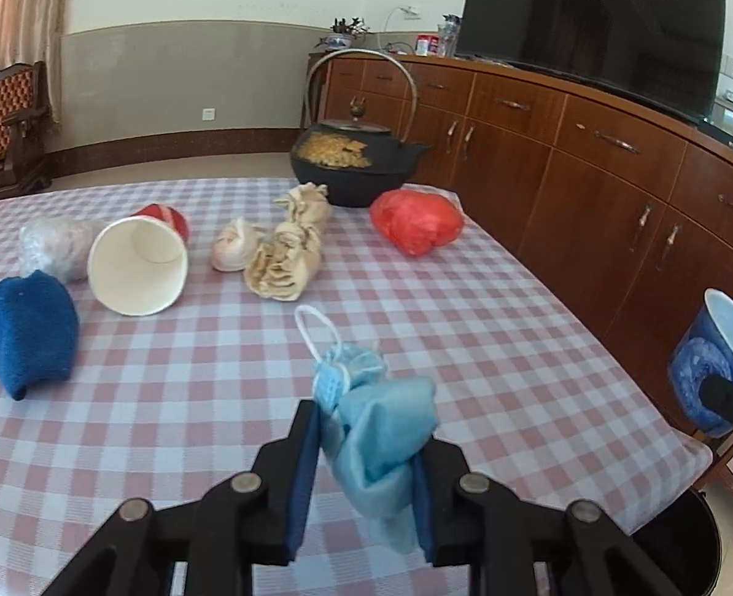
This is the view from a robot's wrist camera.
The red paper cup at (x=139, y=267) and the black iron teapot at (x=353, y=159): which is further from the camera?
black iron teapot
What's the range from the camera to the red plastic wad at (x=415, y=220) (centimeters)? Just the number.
31.7
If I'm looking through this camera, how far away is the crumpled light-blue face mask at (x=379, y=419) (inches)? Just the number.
3.3
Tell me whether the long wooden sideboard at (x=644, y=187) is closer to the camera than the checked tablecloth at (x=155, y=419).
No.
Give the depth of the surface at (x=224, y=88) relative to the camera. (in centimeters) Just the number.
209.4
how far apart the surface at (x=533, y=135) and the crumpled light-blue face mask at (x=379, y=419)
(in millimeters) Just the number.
1135
